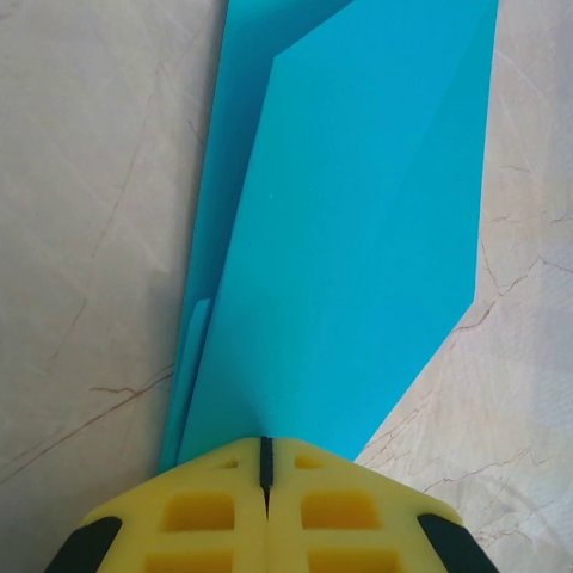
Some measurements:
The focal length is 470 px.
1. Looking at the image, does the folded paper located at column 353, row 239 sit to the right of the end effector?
yes
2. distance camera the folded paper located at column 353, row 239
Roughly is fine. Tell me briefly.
About 10 cm from the camera.
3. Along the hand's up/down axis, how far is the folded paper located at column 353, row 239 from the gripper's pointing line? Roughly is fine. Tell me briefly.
Offset is 4 cm up.
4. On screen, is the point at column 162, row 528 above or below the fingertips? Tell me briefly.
In the image, the point at column 162, row 528 is below the fingertips.
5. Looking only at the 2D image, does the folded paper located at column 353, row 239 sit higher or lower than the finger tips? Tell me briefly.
The folded paper located at column 353, row 239 is higher in the 2D image.
